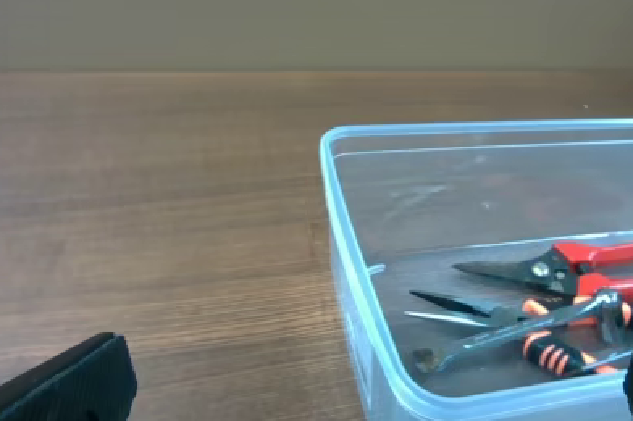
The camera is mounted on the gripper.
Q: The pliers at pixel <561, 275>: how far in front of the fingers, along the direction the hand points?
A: 22 centimeters
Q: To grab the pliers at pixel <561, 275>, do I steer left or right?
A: right
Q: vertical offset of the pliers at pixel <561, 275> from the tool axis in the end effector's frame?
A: down by 15 centimeters
